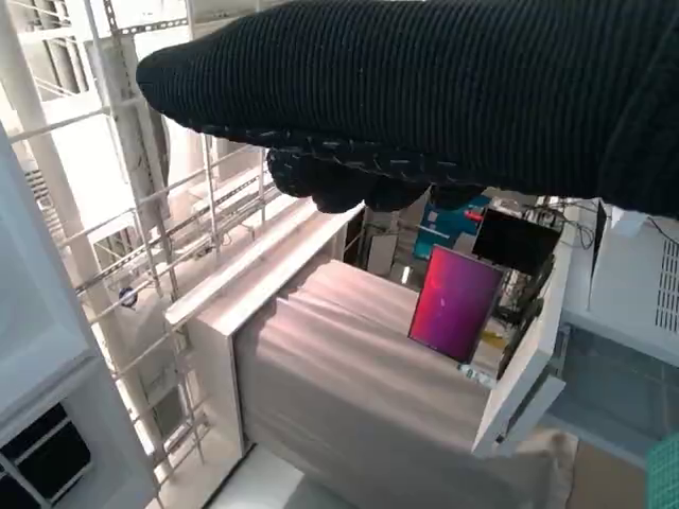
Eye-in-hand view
<question>Find the distance between point 452,67 and the camera.</question>
<answer>Close to 6.3cm.</answer>
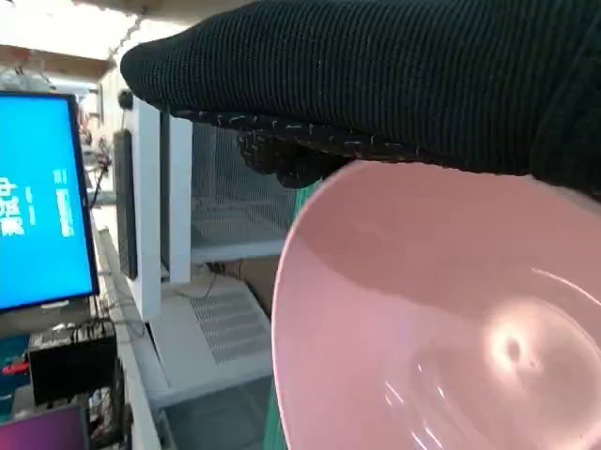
<question>Find the distance between the bowl at pixel 441,329 and the camera.</question>
<answer>Close to 17.1cm.</answer>
